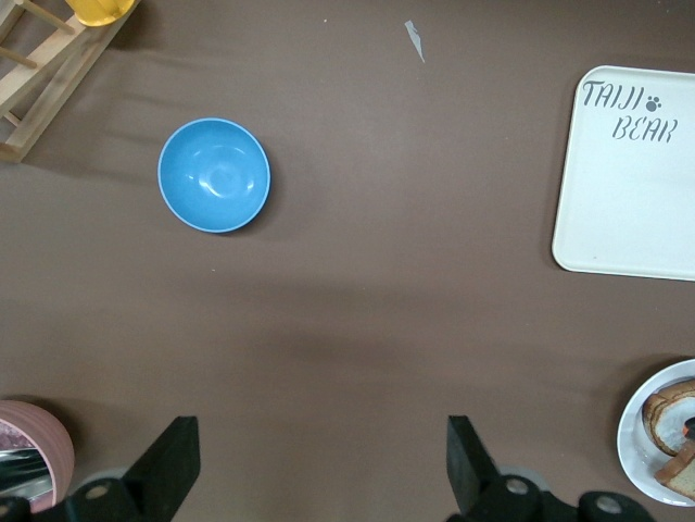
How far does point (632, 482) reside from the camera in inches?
23.92

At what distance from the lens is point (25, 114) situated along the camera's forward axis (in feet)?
1.743

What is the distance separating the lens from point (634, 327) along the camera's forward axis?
1.940 ft

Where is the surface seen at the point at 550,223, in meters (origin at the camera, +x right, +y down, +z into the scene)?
(0.269, -0.058, 0.567)

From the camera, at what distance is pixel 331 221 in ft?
1.848

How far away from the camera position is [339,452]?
0.615 metres

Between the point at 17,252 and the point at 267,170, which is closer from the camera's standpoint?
the point at 267,170

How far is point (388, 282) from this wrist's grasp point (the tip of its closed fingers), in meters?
0.419

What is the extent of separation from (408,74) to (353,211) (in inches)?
7.39

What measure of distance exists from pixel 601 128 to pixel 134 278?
656mm

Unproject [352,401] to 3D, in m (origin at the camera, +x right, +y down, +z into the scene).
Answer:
(0.002, 0.194, 0.603)

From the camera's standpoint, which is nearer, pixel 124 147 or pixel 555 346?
pixel 124 147

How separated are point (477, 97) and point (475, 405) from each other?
424mm

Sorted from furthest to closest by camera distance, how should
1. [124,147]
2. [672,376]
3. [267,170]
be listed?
[672,376] > [124,147] > [267,170]

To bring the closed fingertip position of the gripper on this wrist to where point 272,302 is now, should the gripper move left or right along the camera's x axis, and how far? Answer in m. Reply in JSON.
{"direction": "left", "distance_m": 0.099}

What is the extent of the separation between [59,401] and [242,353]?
277mm

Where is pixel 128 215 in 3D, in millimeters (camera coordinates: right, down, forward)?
(-298, -67, 559)

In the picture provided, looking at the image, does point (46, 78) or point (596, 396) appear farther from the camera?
point (596, 396)

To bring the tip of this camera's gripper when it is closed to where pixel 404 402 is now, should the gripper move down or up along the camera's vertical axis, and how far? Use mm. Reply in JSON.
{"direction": "down", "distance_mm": 134}

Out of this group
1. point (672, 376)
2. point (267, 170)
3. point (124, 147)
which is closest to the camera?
point (267, 170)

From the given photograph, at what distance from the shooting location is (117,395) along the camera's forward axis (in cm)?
59.8

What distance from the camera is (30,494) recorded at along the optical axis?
0.572 meters

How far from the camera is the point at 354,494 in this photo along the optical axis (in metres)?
0.625

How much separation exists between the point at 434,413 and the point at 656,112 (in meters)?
0.502

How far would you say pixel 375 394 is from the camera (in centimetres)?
60.1

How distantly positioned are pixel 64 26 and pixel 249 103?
21.0cm

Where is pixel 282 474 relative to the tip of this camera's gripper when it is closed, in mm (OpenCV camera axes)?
(-91, 246, 455)
